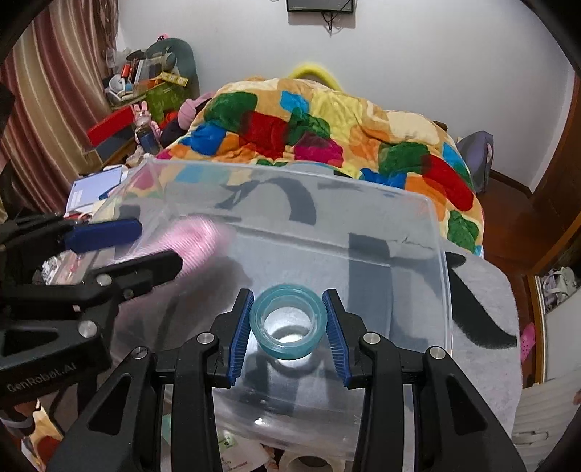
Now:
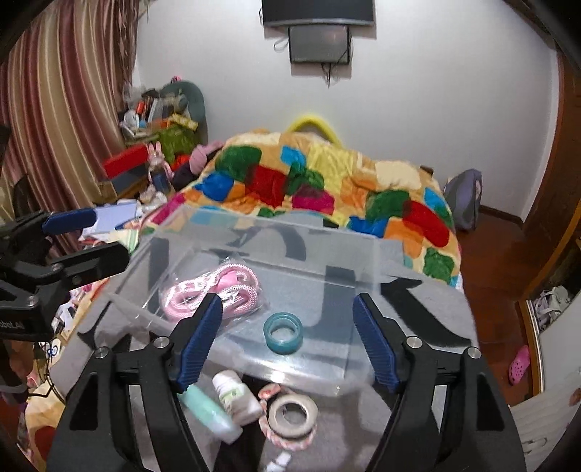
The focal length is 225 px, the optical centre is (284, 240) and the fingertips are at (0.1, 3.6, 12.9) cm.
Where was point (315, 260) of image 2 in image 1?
[330, 225]
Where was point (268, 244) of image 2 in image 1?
[267, 203]
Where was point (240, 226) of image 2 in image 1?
[234, 182]
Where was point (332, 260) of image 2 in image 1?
[355, 226]
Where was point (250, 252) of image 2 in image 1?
[243, 216]
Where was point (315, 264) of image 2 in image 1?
[332, 232]
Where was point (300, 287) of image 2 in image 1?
[314, 265]
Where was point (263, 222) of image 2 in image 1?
[262, 174]
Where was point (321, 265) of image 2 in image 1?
[341, 233]
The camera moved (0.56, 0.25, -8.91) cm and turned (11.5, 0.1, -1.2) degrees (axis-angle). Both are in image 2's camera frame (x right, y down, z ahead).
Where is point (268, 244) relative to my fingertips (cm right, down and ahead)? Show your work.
Match in image 1: (267, 203)
Lens distortion: small
Without the rotation = (267, 203) rotated by (-11.5, -0.1, 1.2) degrees = (267, 248)
Parallax in y = 248 − 244 = 4 px, too small to triangulate
Depth by eye ≈ 27.9 cm
Right of the camera = (x − centre x) × depth / focal length = (268 − 284) × 27.9 / 225 = -2.0 cm
Down from the camera = (y − centre y) × depth / focal length = (244 − 240) × 27.9 / 225 = 0.5 cm
Offset = (right, down, depth) − fingertips = (-2.0, 0.5, 27.9) − (0.1, 3.6, 12.9) = (-2.1, -3.1, 15.0) cm
If I closed now, would that point be between the fingertips? no
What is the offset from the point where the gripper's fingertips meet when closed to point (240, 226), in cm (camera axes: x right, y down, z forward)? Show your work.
Match in image 1: (234, 182)
Lens distortion: small
Without the rotation = (234, 182) rotated by (-11.5, -0.1, 1.2) degrees = (236, 227)
Parallax in x = 236 − 240 = -4 px, too small to triangulate
Depth by eye ≈ 27.3 cm
Right of the camera = (x − centre x) × depth / focal length = (240 − 284) × 27.3 / 225 = -5.3 cm
Down from the camera = (y − centre y) × depth / focal length = (226 − 240) × 27.3 / 225 = -1.7 cm
Offset = (right, down, depth) − fingertips = (-5.3, -1.7, 27.3) − (0.1, 3.6, 12.9) = (-5.4, -5.3, 14.4) cm
If I closed now, would that point be between the fingertips? no
